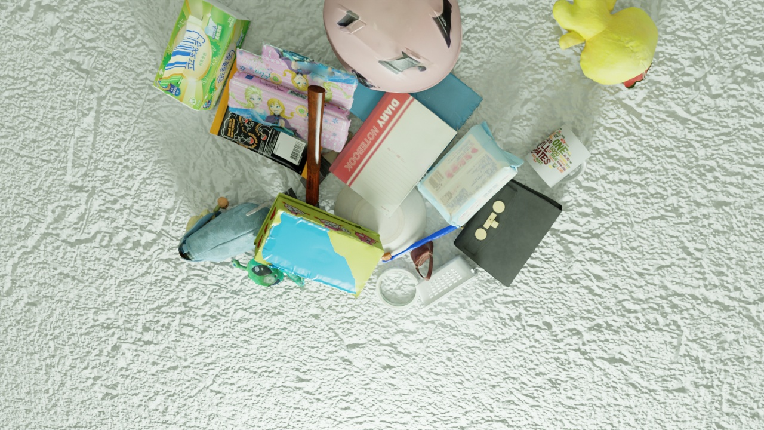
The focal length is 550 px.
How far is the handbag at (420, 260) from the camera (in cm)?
106.1
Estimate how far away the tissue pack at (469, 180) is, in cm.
101.5
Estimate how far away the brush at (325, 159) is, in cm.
108.7
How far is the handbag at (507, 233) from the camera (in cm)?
105.8
